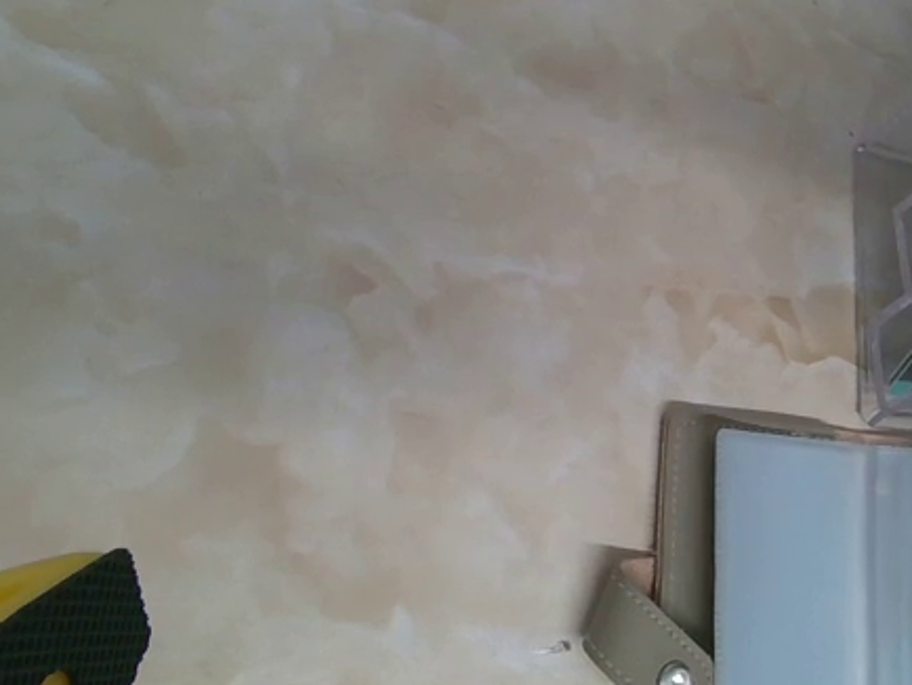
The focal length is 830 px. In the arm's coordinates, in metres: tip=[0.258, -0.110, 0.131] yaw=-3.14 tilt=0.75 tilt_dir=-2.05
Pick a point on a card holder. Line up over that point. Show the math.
Card holder: pixel (871, 610)
Going straight down, the gripper lands at: (351, 529)
Gap right in the image: about 0.151 m
Gap up in the image: about -0.025 m
Image right, in the arm's axes = (cos(yaw), sin(yaw)) = (cos(-3.14), sin(-3.14)) = (-1.000, -0.002)
Image up, in the arm's axes = (-sin(yaw), cos(yaw)) = (0.002, -1.000)
Move = gap right * image right + gap up * image up = 0.151 * (-1.000, -0.002) + (-0.025) * (0.002, -1.000) = (-0.151, 0.025) m
Goal = tip + move = (0.258, -0.110) + (-0.151, 0.025) = (0.107, -0.085) m
Length of the move = sqrt((-0.151)^2 + 0.025^2) = 0.153 m
Lined up to begin with (within 0.02 m)? 0.153 >= 0.02, so no
